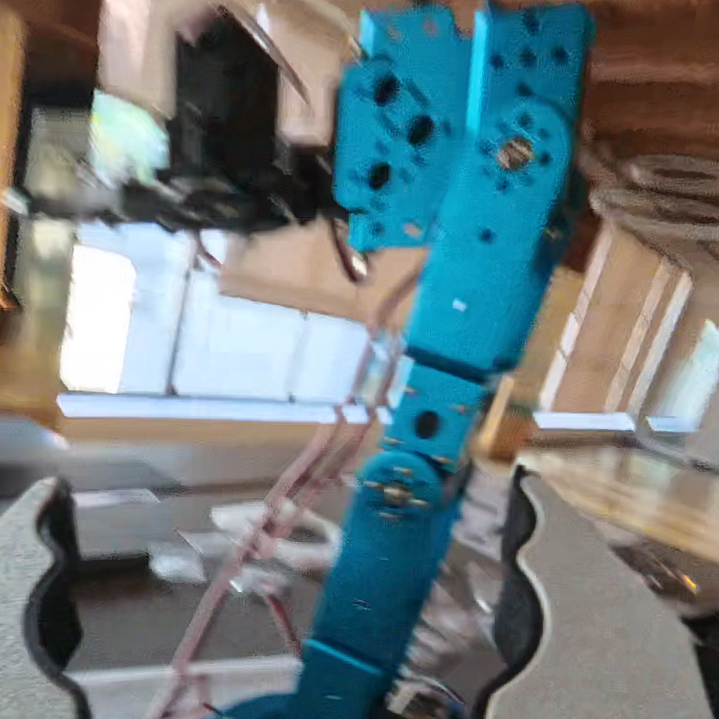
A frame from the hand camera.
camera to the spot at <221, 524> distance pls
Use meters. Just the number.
0.67
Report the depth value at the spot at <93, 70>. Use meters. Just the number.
3.47
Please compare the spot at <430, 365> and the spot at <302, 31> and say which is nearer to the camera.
spot at <430, 365>
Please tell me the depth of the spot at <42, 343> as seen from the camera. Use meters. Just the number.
3.45
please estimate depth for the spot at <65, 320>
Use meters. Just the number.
3.53
